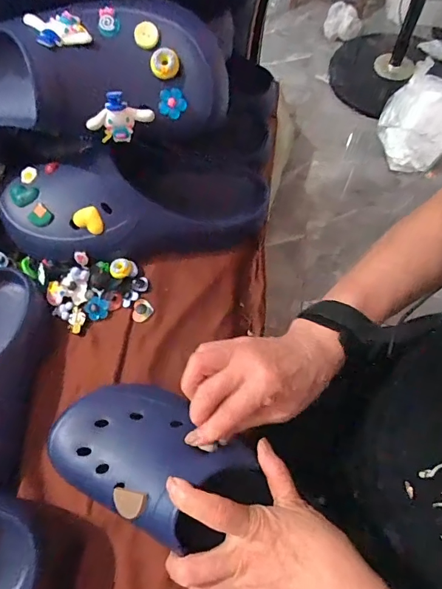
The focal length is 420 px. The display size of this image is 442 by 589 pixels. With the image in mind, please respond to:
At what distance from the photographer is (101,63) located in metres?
0.379

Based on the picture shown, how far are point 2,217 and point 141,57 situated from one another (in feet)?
0.748

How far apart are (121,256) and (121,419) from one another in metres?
0.192

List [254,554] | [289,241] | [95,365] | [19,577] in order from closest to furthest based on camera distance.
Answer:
[254,554]
[19,577]
[95,365]
[289,241]

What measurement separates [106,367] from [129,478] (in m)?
0.134

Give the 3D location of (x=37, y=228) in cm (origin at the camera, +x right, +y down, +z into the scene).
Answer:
(-20.1, -7.0, 46.1)

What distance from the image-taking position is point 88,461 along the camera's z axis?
336mm

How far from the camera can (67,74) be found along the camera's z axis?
0.376m

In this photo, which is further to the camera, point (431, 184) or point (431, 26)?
point (431, 26)

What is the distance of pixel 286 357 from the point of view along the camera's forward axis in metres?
0.335

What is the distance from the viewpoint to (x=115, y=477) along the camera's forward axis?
0.329 meters

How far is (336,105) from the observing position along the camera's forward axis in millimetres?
1383

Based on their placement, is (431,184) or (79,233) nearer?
(79,233)

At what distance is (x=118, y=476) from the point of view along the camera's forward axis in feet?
1.081

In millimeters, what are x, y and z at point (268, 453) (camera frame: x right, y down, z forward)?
(38, 131, 335)

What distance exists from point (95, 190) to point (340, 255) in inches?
36.69

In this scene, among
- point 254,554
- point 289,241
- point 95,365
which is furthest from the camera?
point 289,241

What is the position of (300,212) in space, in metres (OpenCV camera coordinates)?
(0.250, -0.255, 1.341)

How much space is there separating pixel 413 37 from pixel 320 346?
1.588 m

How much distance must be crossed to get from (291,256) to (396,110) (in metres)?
0.538

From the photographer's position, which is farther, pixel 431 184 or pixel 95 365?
pixel 431 184

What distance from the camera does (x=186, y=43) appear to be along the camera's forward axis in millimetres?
380

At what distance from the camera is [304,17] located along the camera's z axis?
1.648 metres
